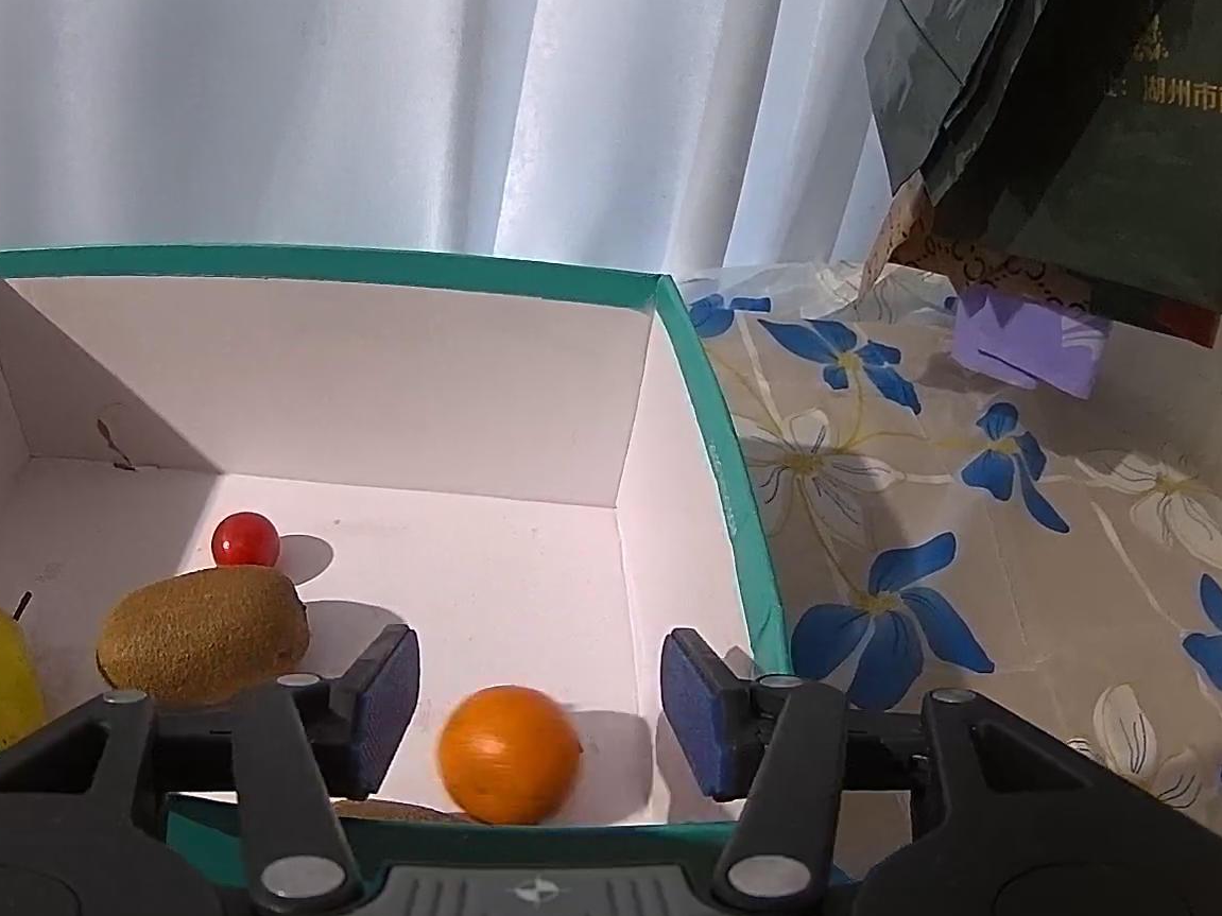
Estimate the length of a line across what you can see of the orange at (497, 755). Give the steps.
Actual size ≈ 4.0 cm
Edge pixels: (434, 755), (583, 755)
Size in the image = 583 − 434 = 149 px
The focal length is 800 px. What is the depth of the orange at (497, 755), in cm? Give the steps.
Distance = focal length × actual size ÷ size in the image = 800 × 4.0 ÷ 149 = 21.5 cm
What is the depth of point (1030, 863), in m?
0.05
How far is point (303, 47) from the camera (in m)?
0.38
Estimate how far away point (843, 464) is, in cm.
37.6
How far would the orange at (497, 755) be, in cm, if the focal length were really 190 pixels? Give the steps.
Distance = focal length × actual size ÷ size in the image = 190 × 4.0 ÷ 149 = 5.1 cm
